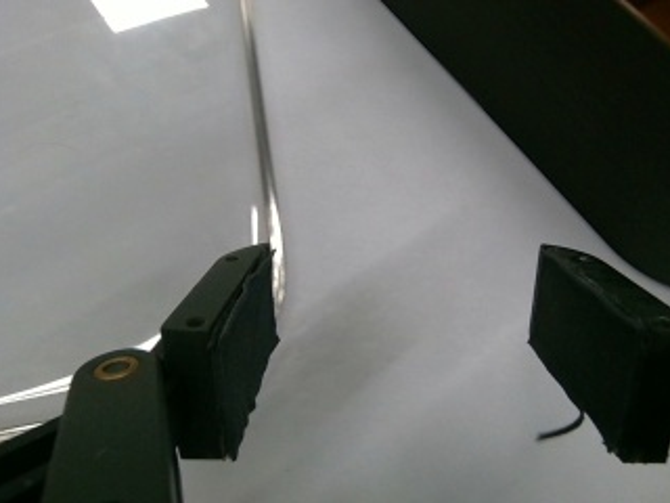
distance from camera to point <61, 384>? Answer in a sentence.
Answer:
It's about 5.3in away.
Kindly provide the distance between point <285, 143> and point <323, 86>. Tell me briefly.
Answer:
Approximately 1.2in.
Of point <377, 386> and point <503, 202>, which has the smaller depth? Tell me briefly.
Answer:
Point <377, 386>.
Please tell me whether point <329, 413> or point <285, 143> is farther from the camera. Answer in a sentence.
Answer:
The farther one is point <285, 143>.
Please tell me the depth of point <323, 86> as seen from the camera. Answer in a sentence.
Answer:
Its depth is about 7.0in.
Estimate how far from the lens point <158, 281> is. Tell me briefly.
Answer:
Estimated at 5.8in.
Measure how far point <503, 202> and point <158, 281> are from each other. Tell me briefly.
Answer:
Close to 4.8in.
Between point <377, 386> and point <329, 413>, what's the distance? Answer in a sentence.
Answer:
It comes to 0.6in.
